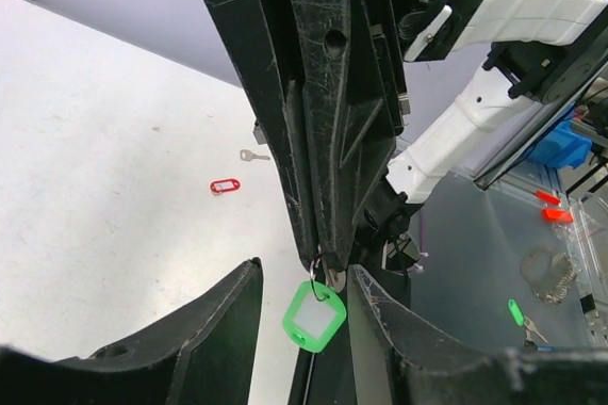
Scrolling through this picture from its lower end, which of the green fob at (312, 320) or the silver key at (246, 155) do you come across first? the green fob
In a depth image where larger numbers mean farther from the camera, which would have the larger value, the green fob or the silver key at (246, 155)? the silver key
